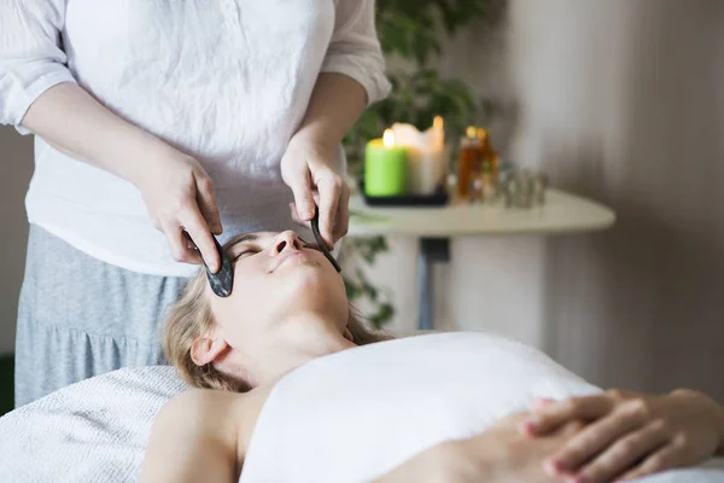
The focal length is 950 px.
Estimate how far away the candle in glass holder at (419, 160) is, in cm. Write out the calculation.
Edge pixels: (434, 117), (434, 192)
Physical size ≈ 20.0 cm
Apparent size = 192 − 117 = 75 px
Distance from the camera = focal length × physical size / apparent size = 950 × 20.0 / 75 = 253.3 cm
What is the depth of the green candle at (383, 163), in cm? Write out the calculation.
Edge pixels: (386, 130), (386, 197)
Physical size ≈ 17.4 cm
Apparent size = 197 − 130 = 67 px
Distance from the camera = focal length × physical size / apparent size = 950 × 17.4 / 67 = 246.7 cm
